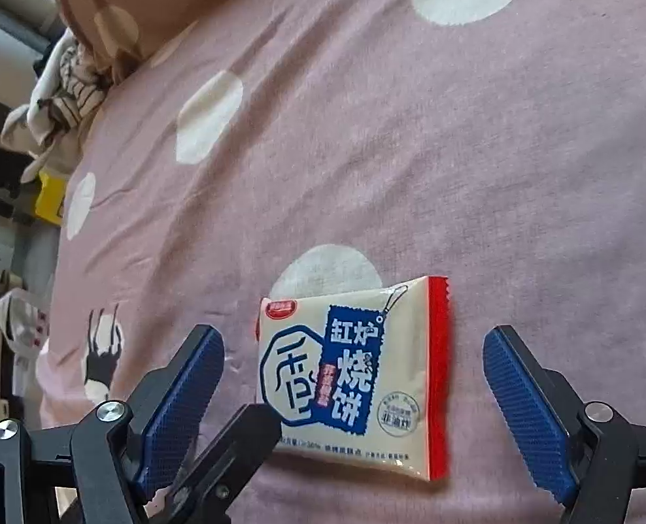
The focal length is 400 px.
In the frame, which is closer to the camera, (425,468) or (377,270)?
(425,468)

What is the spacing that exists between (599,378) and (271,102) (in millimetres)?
221

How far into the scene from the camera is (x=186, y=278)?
0.235 meters

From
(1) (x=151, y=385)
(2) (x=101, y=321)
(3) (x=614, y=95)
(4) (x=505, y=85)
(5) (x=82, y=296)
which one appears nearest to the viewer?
(1) (x=151, y=385)

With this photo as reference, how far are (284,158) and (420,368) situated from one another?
0.134 meters

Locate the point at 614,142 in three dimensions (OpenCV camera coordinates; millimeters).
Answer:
(108, -42, 117)

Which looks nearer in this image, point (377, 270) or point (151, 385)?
point (151, 385)

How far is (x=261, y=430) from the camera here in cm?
13.8

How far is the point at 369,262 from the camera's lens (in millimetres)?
169

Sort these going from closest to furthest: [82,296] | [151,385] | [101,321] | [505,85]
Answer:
[151,385] < [505,85] < [101,321] < [82,296]

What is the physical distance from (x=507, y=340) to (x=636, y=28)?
14.9 cm

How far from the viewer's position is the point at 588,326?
0.112 m

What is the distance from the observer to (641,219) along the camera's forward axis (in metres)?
0.107

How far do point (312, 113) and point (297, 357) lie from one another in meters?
0.129

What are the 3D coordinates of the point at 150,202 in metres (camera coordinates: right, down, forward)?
(-0.132, -0.043, 0.284)

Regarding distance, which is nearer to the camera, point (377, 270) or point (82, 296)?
point (377, 270)

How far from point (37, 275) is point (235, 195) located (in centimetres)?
195.7

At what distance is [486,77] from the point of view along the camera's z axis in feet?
0.508

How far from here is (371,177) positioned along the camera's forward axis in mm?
178

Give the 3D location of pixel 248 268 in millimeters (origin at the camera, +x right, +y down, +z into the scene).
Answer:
(-39, 4, 209)

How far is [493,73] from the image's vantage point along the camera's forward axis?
0.153m

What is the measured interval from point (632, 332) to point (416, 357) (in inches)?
3.00

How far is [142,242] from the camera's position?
0.906ft
